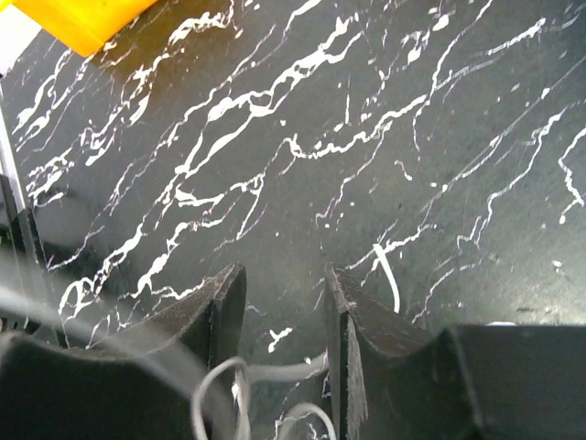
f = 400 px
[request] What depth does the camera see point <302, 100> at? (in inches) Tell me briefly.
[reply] Seen from the camera, point <302, 100> lies at a depth of 9.4 inches.
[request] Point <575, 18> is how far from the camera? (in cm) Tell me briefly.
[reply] From where the picture was taken, point <575, 18> is about 17.5 centimeters away.
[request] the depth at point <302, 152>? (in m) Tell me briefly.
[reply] From the lens, point <302, 152> is about 0.226 meters away.
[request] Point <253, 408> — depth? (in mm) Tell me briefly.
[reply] The estimated depth of point <253, 408> from the camera is 189 millimeters.
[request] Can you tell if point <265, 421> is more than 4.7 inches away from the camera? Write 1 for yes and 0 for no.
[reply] 1
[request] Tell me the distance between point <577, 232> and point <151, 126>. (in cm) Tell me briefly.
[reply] As the crow flies, point <577, 232> to point <151, 126> is 27.9 centimeters.
